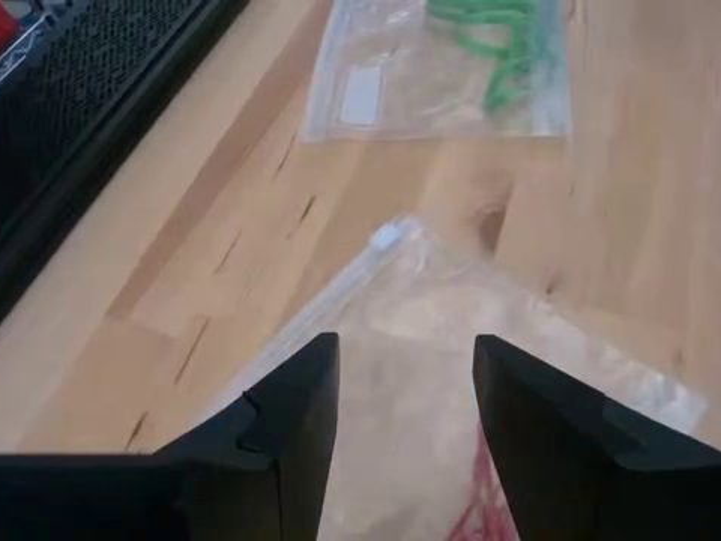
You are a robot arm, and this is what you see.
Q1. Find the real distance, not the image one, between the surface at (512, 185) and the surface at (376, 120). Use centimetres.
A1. 9.3

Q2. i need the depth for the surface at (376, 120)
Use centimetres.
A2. 29.6

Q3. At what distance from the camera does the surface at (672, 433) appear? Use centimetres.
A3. 6.1

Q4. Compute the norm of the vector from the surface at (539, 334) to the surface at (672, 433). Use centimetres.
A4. 15.9

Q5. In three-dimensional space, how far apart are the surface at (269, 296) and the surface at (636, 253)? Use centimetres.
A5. 17.8

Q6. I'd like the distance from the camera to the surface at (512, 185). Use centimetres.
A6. 25.8

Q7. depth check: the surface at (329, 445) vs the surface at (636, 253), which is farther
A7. surface at (636, 253)

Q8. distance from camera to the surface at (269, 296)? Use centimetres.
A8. 24.3

